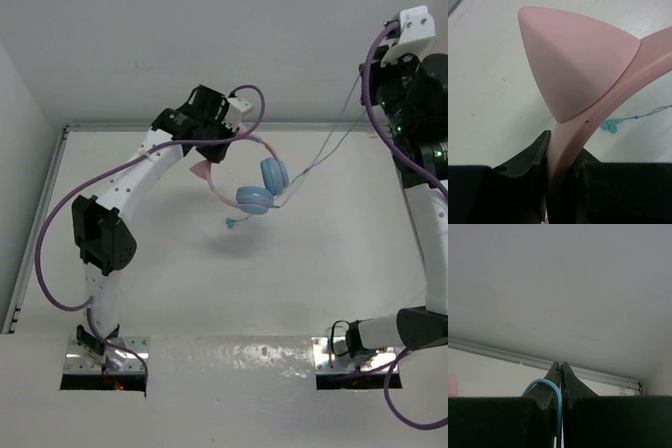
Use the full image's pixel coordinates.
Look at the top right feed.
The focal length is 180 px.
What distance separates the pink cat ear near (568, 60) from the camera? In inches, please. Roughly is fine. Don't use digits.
Three inches.
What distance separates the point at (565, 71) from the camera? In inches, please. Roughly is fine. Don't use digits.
Three inches.
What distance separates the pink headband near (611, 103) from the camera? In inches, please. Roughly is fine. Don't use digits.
Three inches.
